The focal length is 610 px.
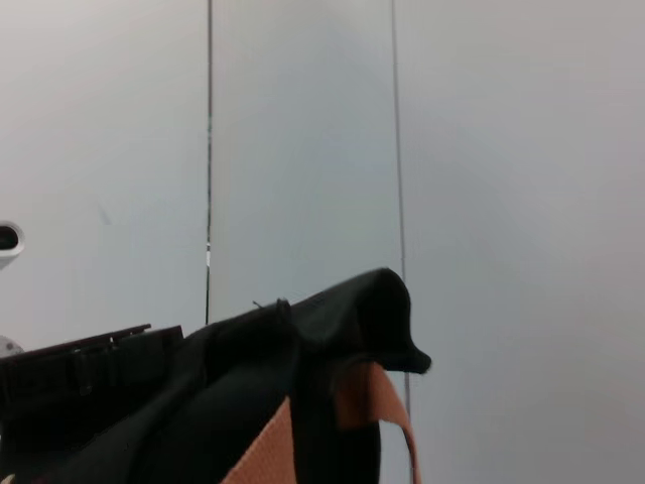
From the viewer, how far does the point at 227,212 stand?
0.952m

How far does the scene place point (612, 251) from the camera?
1.709 feet

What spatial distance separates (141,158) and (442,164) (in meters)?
0.495

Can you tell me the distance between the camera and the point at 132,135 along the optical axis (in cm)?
93.0

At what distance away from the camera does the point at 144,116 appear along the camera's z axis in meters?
0.948

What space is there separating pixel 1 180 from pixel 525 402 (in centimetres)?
69.1

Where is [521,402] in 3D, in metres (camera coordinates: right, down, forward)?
(0.177, 0.147, 0.565)

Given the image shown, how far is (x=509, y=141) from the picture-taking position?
1.988 feet

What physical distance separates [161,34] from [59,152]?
0.874ft

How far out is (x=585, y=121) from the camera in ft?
1.812

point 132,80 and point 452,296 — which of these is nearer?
point 452,296

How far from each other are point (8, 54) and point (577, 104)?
721 millimetres

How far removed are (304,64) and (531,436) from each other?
56.1 cm

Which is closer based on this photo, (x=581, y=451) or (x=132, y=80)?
(x=581, y=451)

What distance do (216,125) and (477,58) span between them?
19.50 inches

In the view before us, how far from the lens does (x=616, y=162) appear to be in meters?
0.527

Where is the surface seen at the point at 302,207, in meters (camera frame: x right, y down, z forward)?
(-0.036, -0.049, 0.821)

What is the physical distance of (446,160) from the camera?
65.8 cm

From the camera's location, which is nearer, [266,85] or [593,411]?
[593,411]

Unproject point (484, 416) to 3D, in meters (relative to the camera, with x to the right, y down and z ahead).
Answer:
(0.149, 0.167, 0.591)

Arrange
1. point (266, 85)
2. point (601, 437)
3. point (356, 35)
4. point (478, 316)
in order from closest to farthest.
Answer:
1. point (601, 437)
2. point (478, 316)
3. point (356, 35)
4. point (266, 85)

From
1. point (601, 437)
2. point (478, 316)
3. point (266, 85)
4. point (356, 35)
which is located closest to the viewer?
point (601, 437)

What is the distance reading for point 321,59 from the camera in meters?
0.828
